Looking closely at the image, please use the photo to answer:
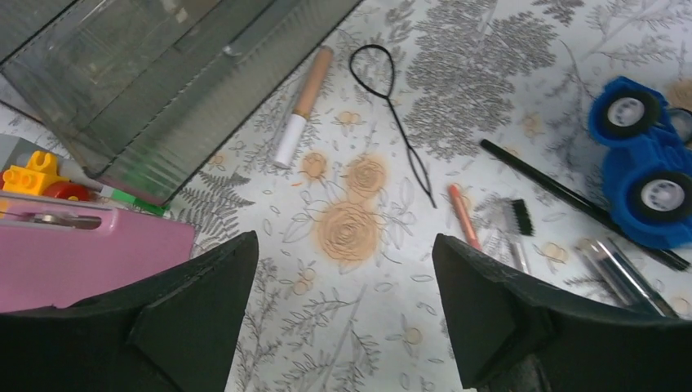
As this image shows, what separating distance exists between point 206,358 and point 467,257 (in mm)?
84

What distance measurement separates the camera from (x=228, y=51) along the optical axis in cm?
17.2

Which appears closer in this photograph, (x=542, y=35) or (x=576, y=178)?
(x=576, y=178)

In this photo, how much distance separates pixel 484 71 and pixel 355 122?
10.4 centimetres

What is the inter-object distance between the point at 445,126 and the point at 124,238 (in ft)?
0.718

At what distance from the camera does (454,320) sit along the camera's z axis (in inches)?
4.81

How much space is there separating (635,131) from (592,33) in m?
0.120

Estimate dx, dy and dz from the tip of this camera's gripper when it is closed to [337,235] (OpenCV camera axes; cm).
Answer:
(-0.5, 0.5, 8.9)

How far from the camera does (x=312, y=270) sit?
0.764 ft

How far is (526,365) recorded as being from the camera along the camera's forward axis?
7.3 centimetres

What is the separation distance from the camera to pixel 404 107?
0.262 metres

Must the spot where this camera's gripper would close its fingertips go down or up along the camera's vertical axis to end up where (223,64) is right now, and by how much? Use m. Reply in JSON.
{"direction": "up", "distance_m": 0.086}

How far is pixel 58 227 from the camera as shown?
169 mm

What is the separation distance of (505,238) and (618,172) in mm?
70

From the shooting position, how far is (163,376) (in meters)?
0.077

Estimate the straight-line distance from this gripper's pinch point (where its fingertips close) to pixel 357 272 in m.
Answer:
0.084

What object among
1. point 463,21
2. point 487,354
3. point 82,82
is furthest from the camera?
point 463,21

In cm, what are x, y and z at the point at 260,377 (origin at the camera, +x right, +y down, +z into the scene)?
(-5.4, 11.0, 21.6)

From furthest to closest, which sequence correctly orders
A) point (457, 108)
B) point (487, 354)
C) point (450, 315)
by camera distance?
point (457, 108) > point (450, 315) > point (487, 354)

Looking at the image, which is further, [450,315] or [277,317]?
[277,317]

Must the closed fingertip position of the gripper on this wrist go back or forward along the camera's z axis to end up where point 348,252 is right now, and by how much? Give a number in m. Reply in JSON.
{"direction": "forward", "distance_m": 0.084}

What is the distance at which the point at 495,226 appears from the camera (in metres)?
0.223

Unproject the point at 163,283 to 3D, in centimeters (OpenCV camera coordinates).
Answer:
(-4.7, 2.2, 9.0)

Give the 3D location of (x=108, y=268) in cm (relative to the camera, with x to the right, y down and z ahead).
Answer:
(-13.2, 3.8, 19.2)

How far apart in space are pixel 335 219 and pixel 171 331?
0.543ft

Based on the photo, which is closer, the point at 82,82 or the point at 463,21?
the point at 82,82

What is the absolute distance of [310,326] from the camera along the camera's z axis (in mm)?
222
